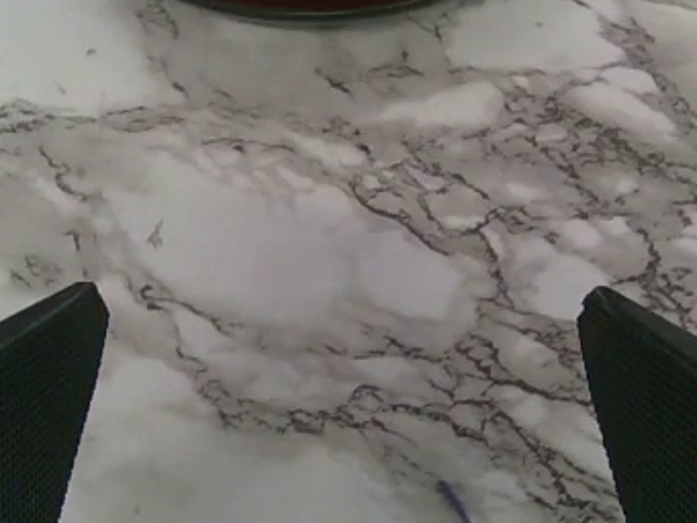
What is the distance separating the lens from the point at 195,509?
20.1 centimetres

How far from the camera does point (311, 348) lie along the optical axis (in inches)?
8.63

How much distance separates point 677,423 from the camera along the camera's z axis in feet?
0.356

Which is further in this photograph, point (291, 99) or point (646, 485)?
point (291, 99)

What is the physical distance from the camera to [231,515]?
20.0cm

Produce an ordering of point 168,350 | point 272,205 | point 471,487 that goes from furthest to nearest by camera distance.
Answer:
1. point 272,205
2. point 168,350
3. point 471,487

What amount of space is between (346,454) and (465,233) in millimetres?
72

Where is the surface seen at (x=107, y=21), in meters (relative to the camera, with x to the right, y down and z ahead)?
(-0.088, -0.088, 0.286)

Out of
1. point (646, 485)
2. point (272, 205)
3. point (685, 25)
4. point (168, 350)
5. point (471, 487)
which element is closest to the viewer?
point (646, 485)

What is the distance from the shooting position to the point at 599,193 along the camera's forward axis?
23.6 cm

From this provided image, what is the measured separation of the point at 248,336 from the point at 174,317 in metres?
0.022

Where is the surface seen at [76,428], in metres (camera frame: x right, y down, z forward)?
(-0.047, 0.028, 0.139)

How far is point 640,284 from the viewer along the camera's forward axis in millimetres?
221

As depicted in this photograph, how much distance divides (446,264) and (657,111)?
3.43 inches

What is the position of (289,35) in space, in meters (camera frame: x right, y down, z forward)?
(-0.021, -0.079, 0.275)

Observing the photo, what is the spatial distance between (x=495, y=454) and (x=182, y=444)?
79 mm

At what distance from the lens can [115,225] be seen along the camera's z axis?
9.57 inches

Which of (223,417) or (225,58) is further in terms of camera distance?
(225,58)

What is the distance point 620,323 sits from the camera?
0.130m

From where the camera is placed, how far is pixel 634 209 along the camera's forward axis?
0.763ft

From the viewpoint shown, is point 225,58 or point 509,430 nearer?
point 509,430

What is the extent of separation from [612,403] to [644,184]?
0.120m
